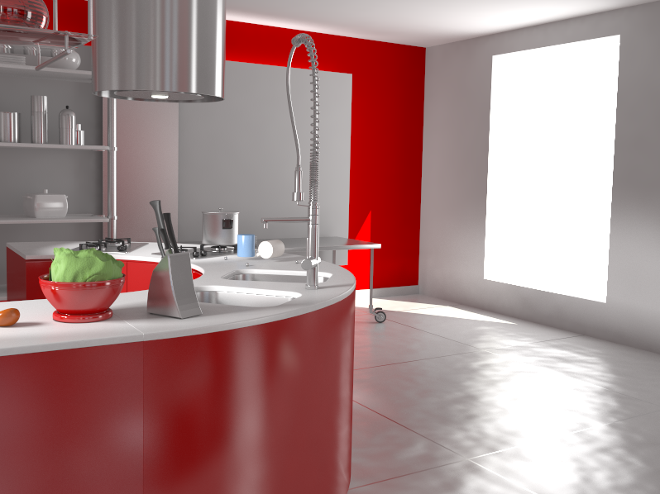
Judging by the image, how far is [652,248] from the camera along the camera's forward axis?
5.41 metres

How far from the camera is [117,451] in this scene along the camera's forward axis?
189 cm

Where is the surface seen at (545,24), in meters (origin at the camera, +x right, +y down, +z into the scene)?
(1.85, -1.91, 6.20)

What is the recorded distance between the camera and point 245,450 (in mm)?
2129

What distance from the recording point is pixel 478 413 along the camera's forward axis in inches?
158

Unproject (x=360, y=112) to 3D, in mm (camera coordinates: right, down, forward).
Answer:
(300, -1336, 7251)

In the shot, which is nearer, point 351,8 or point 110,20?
point 110,20

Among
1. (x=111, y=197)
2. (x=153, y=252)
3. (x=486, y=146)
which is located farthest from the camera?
(x=486, y=146)

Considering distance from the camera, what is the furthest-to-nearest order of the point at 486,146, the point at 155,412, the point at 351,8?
1. the point at 486,146
2. the point at 351,8
3. the point at 155,412

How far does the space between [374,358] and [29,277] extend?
8.17ft

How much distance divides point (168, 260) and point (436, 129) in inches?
227

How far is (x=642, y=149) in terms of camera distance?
5.45 meters

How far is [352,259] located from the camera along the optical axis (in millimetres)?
7386

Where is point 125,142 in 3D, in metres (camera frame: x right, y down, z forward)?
(-1.59, -0.82, 5.73)

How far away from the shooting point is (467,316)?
666 centimetres

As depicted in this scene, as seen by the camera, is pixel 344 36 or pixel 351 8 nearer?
pixel 351 8

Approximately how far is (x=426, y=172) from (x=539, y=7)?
239 centimetres

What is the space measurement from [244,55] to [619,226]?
352cm

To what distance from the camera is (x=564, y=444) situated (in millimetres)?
3580

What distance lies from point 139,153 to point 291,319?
394 centimetres

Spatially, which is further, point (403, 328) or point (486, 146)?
point (486, 146)

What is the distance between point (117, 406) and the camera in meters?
1.88

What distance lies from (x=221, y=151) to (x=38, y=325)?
4.38 meters
